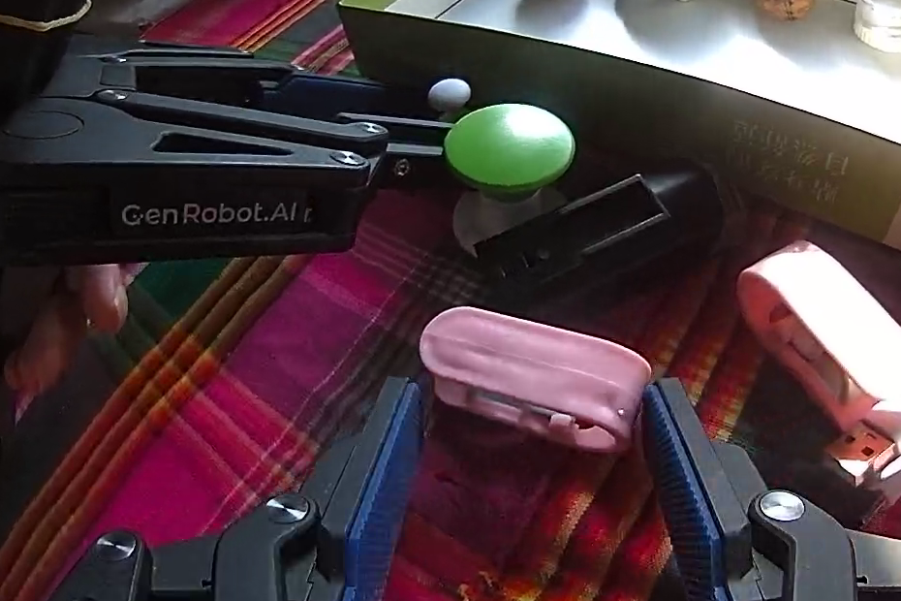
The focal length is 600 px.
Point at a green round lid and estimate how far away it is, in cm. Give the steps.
Location: (507, 150)
Edges: (445, 150), (574, 150)
Apparent size = 574 - 445 = 129 px
True size ≈ 3.2 cm
Distance = focal length * true size / apparent size = 600 * 3.2 / 129 = 14.9 cm
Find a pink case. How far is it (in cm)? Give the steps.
Location: (566, 387)
Edges: (420, 338), (637, 409)
Apparent size = sqrt((637 - 420)^2 + (409 - 338)^2) = 228 px
True size ≈ 4.6 cm
Distance = focal length * true size / apparent size = 600 * 4.6 / 228 = 12.1 cm
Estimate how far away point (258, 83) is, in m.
0.17
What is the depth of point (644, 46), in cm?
22.1
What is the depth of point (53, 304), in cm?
11.5
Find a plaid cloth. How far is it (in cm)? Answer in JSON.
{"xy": [280, 356], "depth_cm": 15.4}
